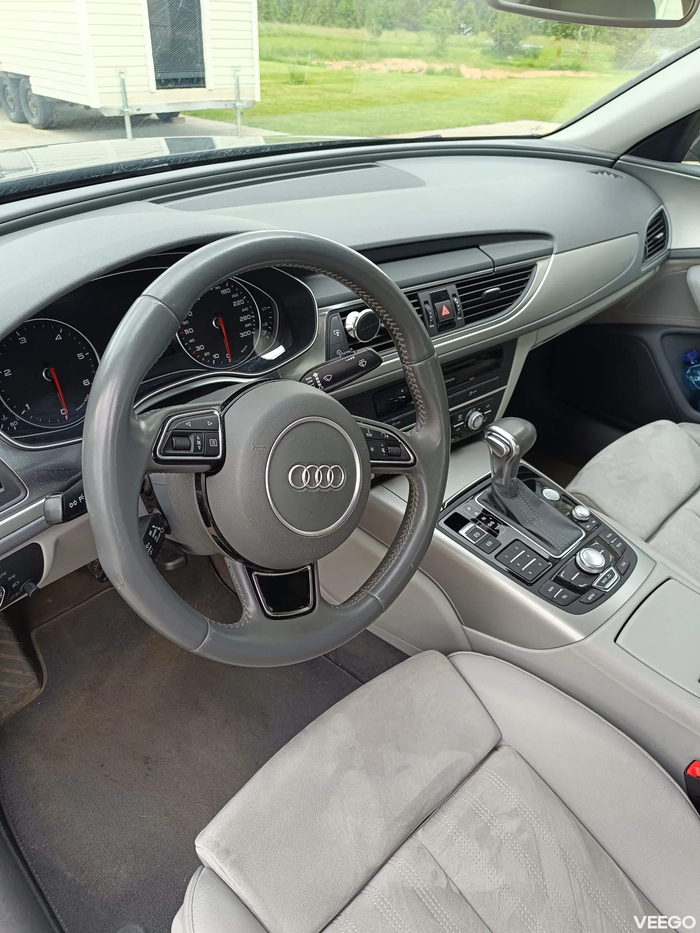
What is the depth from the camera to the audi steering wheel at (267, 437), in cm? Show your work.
Edge pixels: (265, 231), (265, 666)
Actual span across the view ≈ 39.6 cm
Span in pixels = 666 - 231 = 435 px
Focal length ≈ 650 px
Distance = focal length × actual span / span in pixels = 650 × 39.6 / 435 = 59.2 cm
